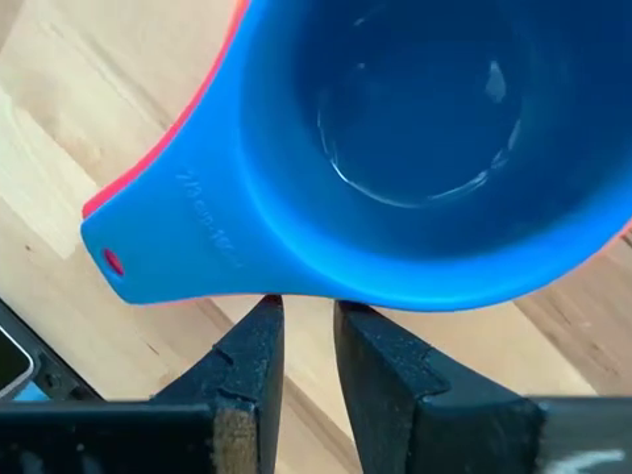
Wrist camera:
does the gripper's pointing line pass within 2 cm of the blue cup
Options: No | Yes
No
Find the depth of the blue cup.
Options: 24.0 cm | 6.1 cm | 3.1 cm | 12.1 cm
12.1 cm
